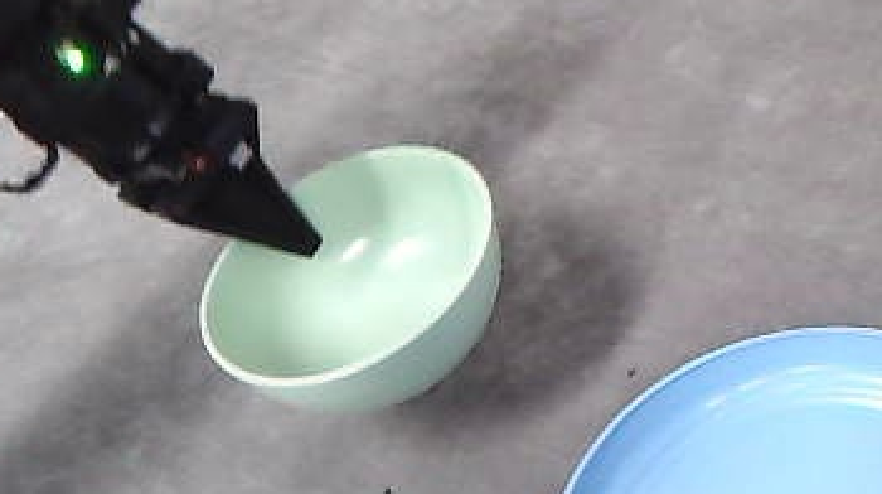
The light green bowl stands 8.1 centimeters high.
